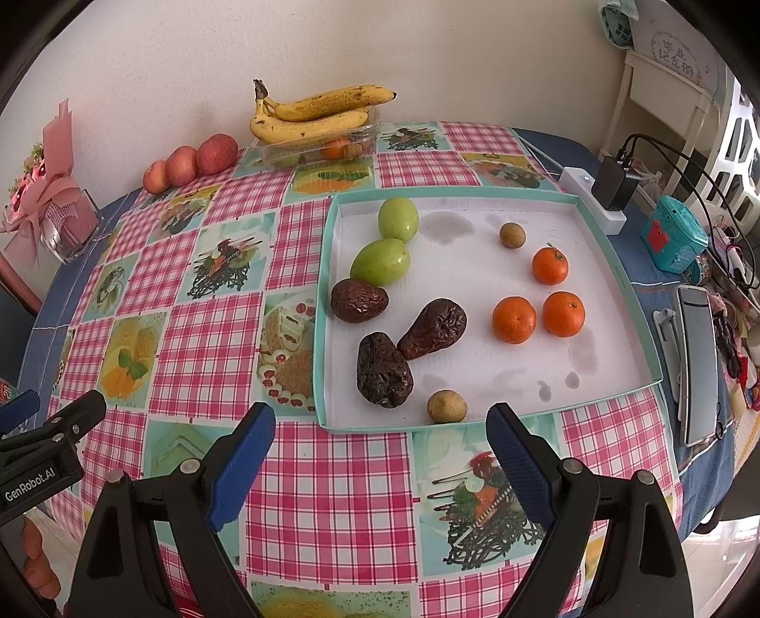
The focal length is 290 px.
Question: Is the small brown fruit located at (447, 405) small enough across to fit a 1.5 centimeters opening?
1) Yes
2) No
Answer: 2)

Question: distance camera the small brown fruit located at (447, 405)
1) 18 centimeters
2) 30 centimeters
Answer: 1)

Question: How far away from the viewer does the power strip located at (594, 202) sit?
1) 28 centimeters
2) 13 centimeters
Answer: 1)

